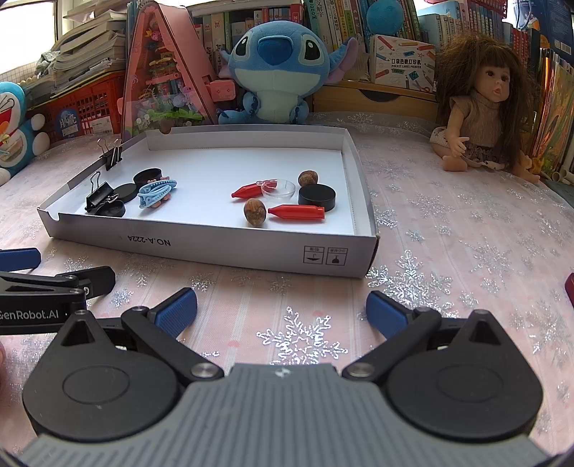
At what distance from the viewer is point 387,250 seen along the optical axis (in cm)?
19.1

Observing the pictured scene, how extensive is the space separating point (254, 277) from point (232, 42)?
1.555 feet

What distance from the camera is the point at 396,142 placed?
38.5 centimetres

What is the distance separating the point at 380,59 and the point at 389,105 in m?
0.086

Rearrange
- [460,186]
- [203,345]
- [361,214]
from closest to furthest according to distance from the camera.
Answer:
[203,345]
[361,214]
[460,186]

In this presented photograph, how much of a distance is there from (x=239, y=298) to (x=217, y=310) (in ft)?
0.050

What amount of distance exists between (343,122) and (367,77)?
4.18 inches

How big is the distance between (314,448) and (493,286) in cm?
19.6

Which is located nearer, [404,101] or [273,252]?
[273,252]

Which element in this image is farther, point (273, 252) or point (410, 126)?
point (410, 126)

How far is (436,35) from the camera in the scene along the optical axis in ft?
1.106

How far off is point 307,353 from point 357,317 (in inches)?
1.47

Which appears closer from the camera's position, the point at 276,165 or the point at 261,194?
the point at 261,194

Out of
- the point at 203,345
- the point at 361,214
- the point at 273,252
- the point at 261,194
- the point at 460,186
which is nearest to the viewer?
the point at 203,345

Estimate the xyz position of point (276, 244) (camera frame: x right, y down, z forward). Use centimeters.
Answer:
(-0.5, 0.9, 15.7)

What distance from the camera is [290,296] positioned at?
0.159 m

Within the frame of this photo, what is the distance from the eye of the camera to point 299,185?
0.263 m

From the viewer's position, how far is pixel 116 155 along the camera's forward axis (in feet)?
0.960

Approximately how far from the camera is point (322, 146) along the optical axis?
337 mm

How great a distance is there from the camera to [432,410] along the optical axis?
0.126ft

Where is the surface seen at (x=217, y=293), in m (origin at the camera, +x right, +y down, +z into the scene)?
(-0.041, 0.040, 0.160)

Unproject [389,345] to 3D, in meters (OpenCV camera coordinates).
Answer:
(0.030, 0.033, 0.066)

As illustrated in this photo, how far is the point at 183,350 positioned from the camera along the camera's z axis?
0.063m
